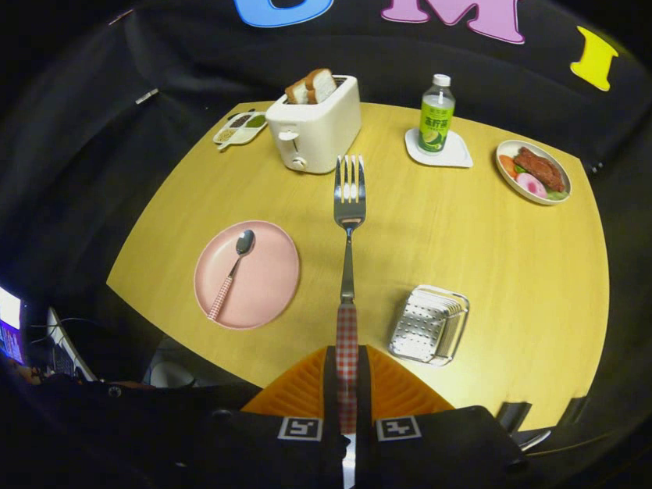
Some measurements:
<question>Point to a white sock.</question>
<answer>I don't see a white sock.</answer>
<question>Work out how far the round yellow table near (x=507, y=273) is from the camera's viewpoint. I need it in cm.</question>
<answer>approximately 34.8 cm</answer>
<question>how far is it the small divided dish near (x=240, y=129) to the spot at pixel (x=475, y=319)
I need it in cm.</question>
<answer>approximately 81.3 cm</answer>
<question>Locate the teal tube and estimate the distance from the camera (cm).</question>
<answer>I can't find the teal tube in this picture.</answer>
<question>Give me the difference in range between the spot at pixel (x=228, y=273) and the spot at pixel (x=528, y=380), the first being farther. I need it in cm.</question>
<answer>approximately 19.9 cm</answer>
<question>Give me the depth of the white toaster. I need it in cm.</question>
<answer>approximately 39.2 cm</answer>
